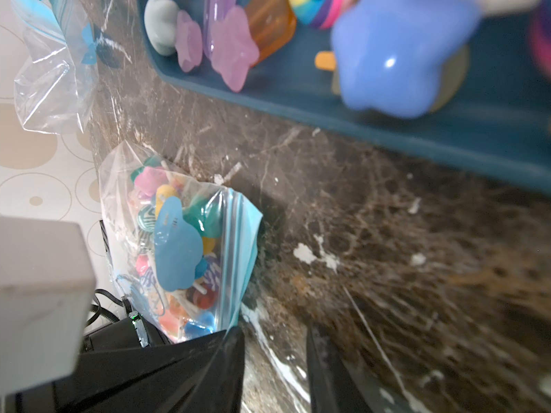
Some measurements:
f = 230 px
Distance between end-effector fingertips and the blue tray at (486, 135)?
9.0 centimetres
Could you estimate how far the ziploc bag at (181, 225) is from the camera?
12.4 centimetres
What move in the plane perpendicular to the gripper's axis makes the tool tip face the ziploc bag at (181, 225) head-on?
left: 5.1 centimetres / up: 2.3 centimetres
